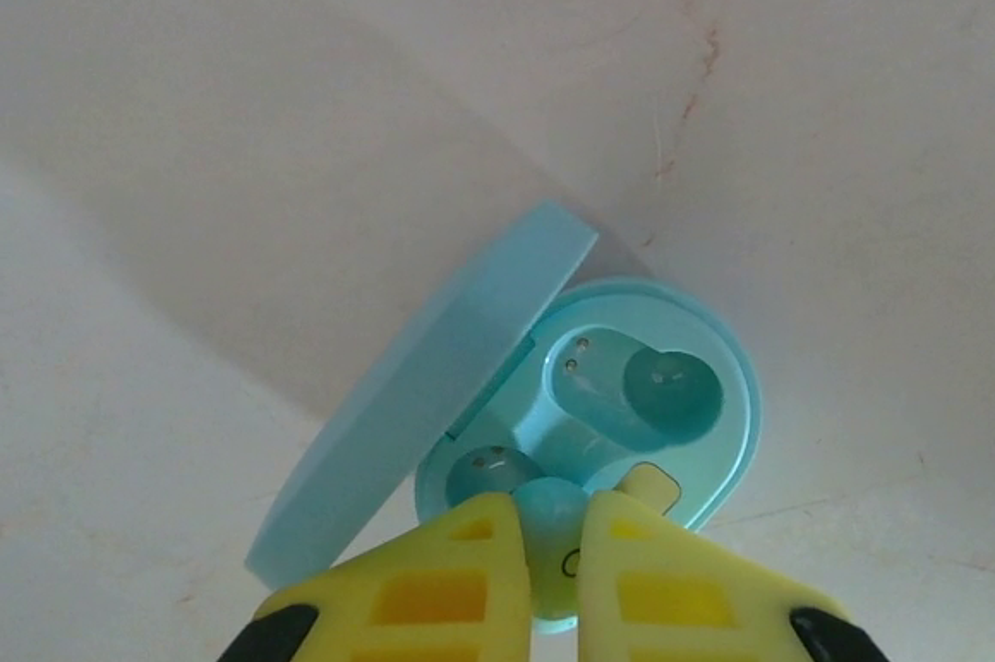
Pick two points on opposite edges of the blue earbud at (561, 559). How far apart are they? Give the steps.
Real size: about 1.9 cm
Edge pixels: (546, 476), (573, 620)
Size in pixels = sqrt((573 - 546)^2 + (620 - 476)^2) = 147 px
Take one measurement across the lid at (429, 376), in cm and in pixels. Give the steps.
Real size: about 6.6 cm
Edge pixels: (261, 579), (567, 211)
Size in pixels = sqrt((567 - 261)^2 + (579 - 211)^2) = 479 px
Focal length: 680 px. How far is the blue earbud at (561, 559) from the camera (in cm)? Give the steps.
Distance = focal length * real size / size in pixels = 680 * 1.9 / 147 = 8.8 cm
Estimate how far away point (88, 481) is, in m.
0.13
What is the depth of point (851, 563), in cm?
11.7
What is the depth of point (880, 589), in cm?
11.7
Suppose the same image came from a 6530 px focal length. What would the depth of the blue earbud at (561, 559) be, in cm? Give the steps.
Distance = focal length * real size / size in pixels = 6530 * 1.9 / 147 = 84.4 cm
